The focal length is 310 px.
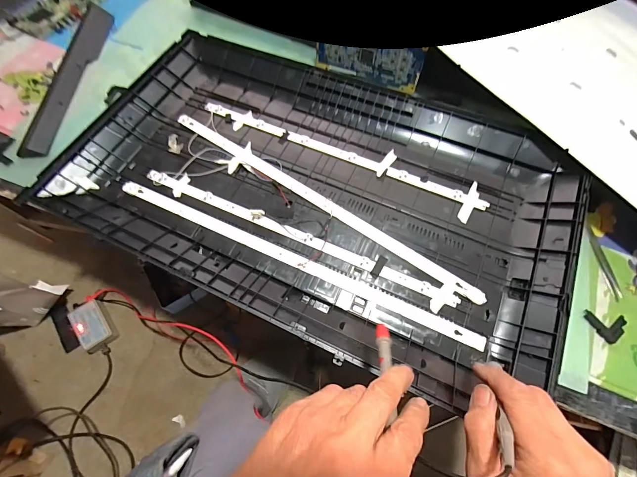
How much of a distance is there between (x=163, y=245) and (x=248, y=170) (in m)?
0.17

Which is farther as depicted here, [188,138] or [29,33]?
[29,33]

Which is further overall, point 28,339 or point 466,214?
point 28,339

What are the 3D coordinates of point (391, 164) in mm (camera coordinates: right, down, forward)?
(116, -118, 496)

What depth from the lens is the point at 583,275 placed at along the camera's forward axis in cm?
45.5

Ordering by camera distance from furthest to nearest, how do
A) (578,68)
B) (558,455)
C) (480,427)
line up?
(578,68)
(480,427)
(558,455)

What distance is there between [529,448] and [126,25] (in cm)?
93.2

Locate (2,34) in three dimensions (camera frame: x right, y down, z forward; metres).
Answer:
(-0.653, -0.422, 0.648)

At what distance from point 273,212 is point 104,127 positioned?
0.32 metres

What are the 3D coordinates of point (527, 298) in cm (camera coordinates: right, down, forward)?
(26.6, 7.7, 39.8)

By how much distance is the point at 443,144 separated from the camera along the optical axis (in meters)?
0.50

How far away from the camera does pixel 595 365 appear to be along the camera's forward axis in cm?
40.6

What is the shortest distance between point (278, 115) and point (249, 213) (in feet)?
0.65

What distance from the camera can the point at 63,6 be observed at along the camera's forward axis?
2.202 ft

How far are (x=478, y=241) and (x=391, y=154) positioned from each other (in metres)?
0.19

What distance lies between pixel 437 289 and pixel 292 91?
410mm

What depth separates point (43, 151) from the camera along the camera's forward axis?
20.60 inches

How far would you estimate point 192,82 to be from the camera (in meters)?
0.58

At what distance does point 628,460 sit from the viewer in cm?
50.1

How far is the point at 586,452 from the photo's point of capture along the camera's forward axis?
0.676 ft

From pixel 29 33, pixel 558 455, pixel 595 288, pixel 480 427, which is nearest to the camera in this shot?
pixel 558 455

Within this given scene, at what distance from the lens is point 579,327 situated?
425 millimetres

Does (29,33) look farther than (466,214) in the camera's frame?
Yes
